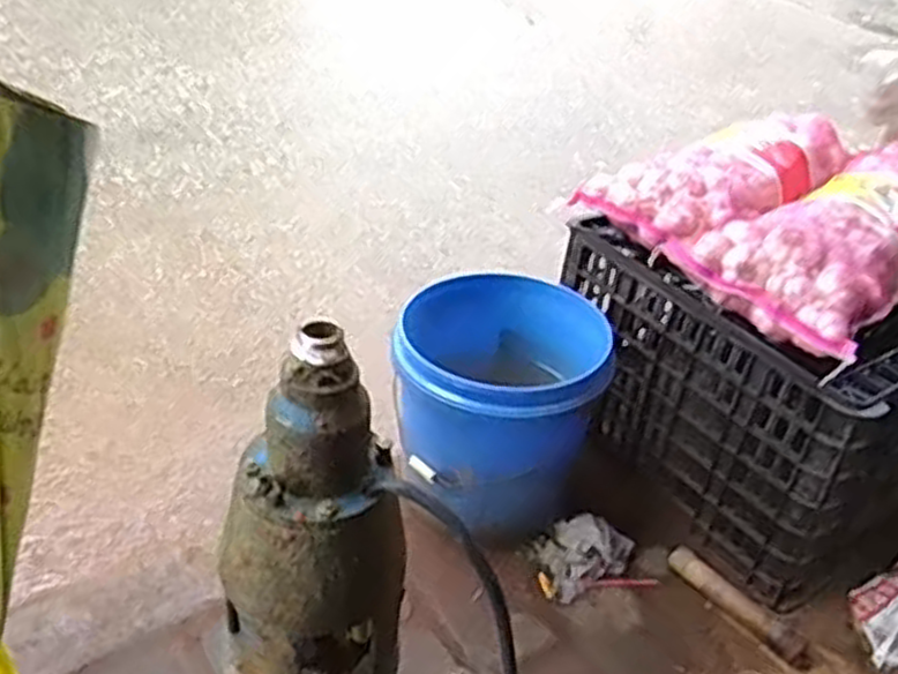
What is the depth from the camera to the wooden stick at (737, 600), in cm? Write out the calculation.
Opposite edges: (672, 551), (807, 659)
Actual size across the line of sight ≈ 20.8 cm
Size in pixels = √((807 − 672)² + (659 − 551)²) = 173 px
Focal length ≈ 860 px
Depth = focal length × actual size ÷ size in pixels = 860 × 20.8 ÷ 173 = 103.4 cm
